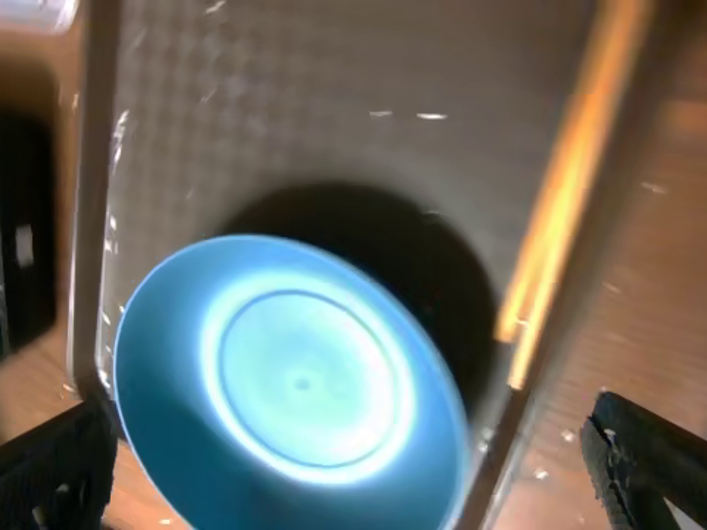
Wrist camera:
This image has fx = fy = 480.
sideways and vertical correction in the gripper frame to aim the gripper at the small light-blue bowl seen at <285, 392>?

3.7 cm to the left, 12.8 cm down

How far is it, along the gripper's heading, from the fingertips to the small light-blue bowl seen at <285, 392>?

16.7 cm

